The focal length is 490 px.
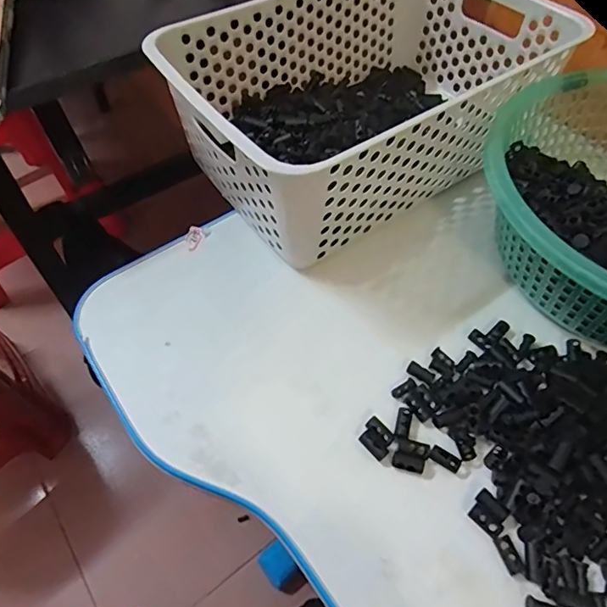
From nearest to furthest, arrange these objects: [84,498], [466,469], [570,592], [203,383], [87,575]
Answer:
[570,592] < [466,469] < [203,383] < [87,575] < [84,498]

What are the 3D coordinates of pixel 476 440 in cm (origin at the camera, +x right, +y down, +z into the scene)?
(10.5, 8.3, 30.7)

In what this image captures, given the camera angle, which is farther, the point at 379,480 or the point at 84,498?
the point at 84,498

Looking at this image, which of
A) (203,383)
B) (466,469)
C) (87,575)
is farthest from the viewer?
(87,575)

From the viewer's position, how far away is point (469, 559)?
0.27 meters

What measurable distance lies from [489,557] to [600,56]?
431mm

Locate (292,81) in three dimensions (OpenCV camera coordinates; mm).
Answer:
(-11, -217, 470)

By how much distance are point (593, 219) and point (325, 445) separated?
21.8cm

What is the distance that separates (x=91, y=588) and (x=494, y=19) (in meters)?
0.98

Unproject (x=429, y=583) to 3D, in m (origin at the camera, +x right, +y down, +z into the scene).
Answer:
(0.065, 0.144, 0.265)

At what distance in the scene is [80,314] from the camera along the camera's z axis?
348 millimetres

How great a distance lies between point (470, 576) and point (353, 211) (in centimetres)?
22.9

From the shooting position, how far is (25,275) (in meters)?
1.08

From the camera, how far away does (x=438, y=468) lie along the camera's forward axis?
0.30 metres

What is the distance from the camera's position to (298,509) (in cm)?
29.1

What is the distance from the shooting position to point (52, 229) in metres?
0.58

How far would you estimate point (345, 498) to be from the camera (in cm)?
29.2

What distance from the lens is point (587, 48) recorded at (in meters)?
0.43

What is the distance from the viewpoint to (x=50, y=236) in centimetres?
58.8

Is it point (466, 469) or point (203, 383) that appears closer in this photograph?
point (466, 469)

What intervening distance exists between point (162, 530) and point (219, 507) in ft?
0.33

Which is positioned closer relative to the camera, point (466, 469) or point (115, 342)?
point (466, 469)

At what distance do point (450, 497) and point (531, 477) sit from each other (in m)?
0.05
